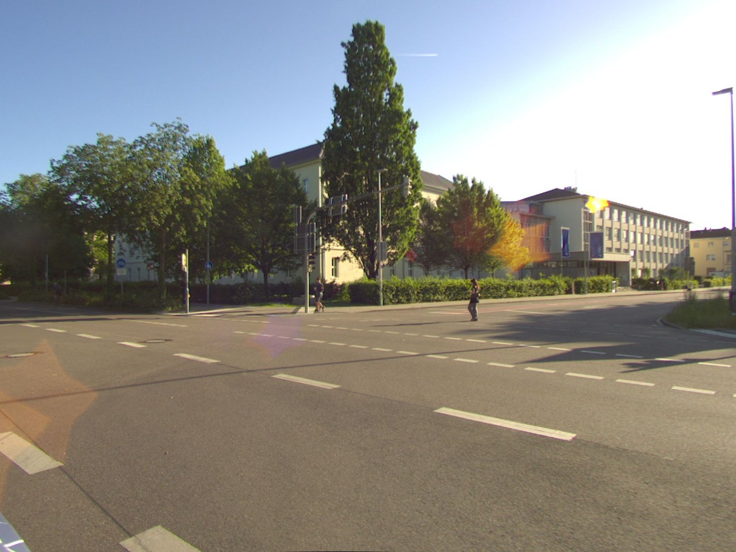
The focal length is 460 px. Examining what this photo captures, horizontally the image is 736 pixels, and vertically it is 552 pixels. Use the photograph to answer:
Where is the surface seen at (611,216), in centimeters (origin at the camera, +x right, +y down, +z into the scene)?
(3976, -953, 7768)

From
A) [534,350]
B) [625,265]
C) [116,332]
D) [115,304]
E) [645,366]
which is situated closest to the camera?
[645,366]

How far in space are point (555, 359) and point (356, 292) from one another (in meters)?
22.3

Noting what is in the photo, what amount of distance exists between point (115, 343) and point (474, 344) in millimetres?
9056

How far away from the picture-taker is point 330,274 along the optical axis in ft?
152

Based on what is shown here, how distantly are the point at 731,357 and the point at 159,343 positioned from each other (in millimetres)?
13041

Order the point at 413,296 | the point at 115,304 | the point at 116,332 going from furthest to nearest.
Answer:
1. the point at 413,296
2. the point at 115,304
3. the point at 116,332

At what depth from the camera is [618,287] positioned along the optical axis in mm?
64680

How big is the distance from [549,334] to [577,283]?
40.9m

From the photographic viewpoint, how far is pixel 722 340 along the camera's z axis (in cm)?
1437

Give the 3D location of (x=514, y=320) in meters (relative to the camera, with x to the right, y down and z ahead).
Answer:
(6.29, 1.87, 20.32)

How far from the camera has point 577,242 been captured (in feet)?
231

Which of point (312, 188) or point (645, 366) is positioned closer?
point (645, 366)

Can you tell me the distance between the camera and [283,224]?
3387 cm

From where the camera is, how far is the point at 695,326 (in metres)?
17.6

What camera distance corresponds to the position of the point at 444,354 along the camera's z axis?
993 centimetres

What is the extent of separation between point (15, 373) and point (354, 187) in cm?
2809

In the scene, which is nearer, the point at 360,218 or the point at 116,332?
the point at 116,332

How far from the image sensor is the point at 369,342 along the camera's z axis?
466 inches

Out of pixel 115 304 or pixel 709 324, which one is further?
pixel 115 304

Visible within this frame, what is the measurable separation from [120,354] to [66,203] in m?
24.1

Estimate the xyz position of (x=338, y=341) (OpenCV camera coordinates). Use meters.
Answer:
(-0.79, 1.69, 12.21)

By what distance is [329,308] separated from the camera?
93.0 ft
